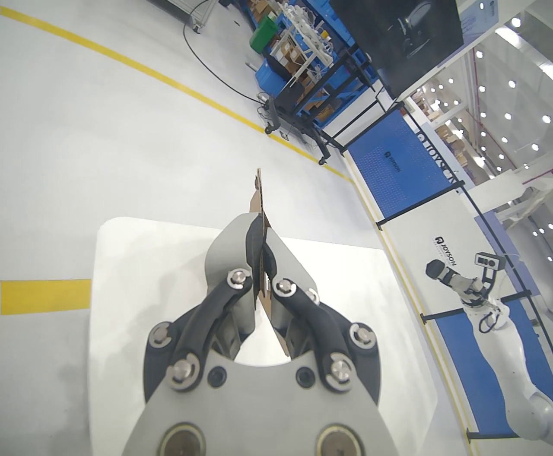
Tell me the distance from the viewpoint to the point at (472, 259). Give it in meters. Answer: 2.34 m
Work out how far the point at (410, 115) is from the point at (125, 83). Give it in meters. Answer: 3.60 m
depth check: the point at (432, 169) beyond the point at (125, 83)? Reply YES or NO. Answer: YES
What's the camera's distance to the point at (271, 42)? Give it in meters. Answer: 3.27 m
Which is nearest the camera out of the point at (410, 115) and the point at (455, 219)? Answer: the point at (455, 219)
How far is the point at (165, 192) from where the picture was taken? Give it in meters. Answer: 1.04 m
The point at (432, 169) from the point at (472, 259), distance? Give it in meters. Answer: 1.28 m
